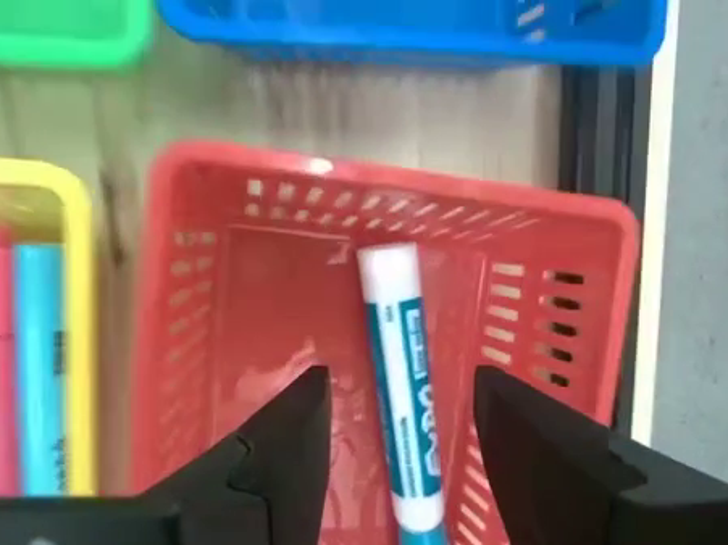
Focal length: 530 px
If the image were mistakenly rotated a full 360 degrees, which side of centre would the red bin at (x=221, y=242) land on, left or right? left
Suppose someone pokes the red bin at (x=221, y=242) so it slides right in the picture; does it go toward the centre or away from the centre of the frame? toward the centre
